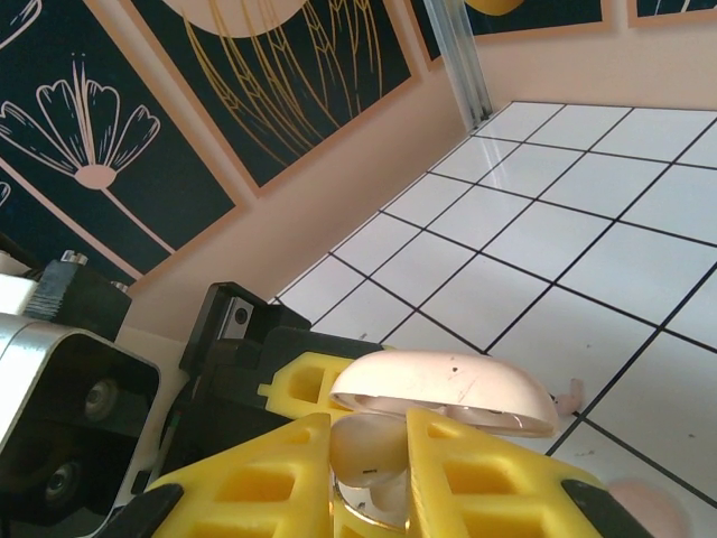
In this image, pixel 557,220 is behind pixel 465,489 by roughly 42 cm.
Depth-wise, of the case lid at 448,387 and pixel 100,127, the nearer is the case lid at 448,387.
Comparing pixel 436,470 with pixel 575,74, the object at greater depth is pixel 575,74.
The distance from the camera to pixel 363,158 comes out to 71 cm.
